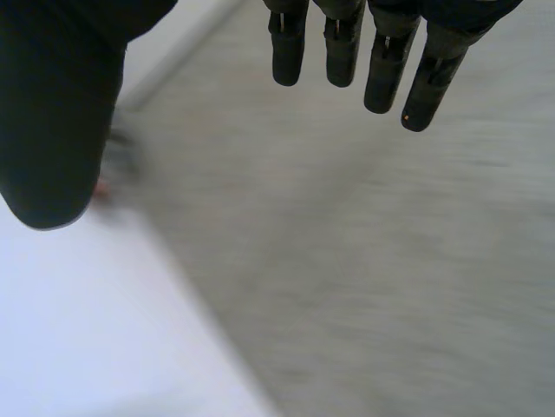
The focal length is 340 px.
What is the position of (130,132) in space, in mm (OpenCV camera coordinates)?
(-349, -177, 825)

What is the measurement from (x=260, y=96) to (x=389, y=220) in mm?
384

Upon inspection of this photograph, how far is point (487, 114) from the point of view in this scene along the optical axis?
24.20 inches

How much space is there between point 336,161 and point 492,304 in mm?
353

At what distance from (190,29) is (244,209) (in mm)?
521

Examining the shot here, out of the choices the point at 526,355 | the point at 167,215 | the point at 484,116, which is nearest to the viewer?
the point at 526,355

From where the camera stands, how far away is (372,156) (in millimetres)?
648

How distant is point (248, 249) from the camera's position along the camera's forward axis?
25.98 inches

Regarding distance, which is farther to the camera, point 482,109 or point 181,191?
point 181,191

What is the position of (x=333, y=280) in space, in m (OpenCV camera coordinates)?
(0.104, 0.131, 0.602)

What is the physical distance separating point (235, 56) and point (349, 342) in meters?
0.67

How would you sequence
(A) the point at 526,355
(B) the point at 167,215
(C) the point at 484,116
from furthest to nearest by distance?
1. (B) the point at 167,215
2. (C) the point at 484,116
3. (A) the point at 526,355

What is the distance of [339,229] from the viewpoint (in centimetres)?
62.5

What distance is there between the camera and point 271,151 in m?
0.71

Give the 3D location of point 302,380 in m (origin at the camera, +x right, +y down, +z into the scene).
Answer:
(0.046, 0.292, 0.569)

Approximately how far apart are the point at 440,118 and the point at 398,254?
270mm

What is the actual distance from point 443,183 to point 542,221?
0.516ft

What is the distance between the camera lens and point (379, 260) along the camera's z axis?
59.2cm

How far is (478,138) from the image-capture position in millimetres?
606

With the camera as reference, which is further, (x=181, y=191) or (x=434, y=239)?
(x=181, y=191)

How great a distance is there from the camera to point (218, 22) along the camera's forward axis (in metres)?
0.85

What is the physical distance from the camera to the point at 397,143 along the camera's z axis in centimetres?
64.3

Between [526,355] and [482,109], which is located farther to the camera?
[482,109]
